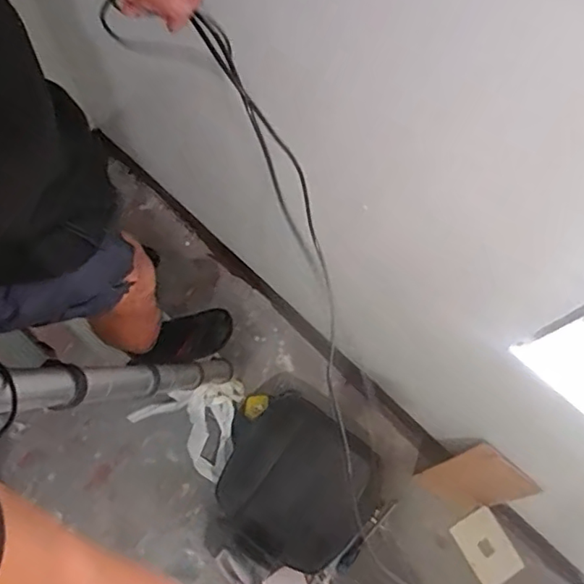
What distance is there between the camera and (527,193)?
0.66 m

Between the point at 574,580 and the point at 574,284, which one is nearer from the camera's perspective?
the point at 574,284

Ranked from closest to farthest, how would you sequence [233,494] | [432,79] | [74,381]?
[432,79] < [74,381] < [233,494]

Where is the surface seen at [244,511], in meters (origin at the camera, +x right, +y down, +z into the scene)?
(-0.137, 0.634, 1.679)

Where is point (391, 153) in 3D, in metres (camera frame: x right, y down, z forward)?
(0.135, -0.190, 0.786)

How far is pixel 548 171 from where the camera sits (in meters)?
0.61

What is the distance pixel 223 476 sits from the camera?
1759 mm

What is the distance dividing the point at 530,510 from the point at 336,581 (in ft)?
2.06

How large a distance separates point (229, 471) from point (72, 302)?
1.20m

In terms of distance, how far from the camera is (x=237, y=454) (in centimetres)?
177.9

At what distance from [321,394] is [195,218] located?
73.2 cm

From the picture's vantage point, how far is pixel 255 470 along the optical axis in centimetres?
174.7

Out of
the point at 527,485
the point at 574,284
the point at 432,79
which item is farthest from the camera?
the point at 527,485

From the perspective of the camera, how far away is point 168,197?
6.676 feet

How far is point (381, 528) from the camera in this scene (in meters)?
1.81

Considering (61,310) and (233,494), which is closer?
(61,310)

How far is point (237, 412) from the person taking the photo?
182.7 centimetres

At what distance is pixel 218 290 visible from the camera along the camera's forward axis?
1.98m

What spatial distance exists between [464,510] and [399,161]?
139.4cm

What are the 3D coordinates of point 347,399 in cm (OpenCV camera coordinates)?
(18.6, 36.2, 194.5)

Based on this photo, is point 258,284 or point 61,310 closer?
point 61,310

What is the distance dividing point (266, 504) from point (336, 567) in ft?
1.11

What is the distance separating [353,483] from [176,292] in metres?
0.85
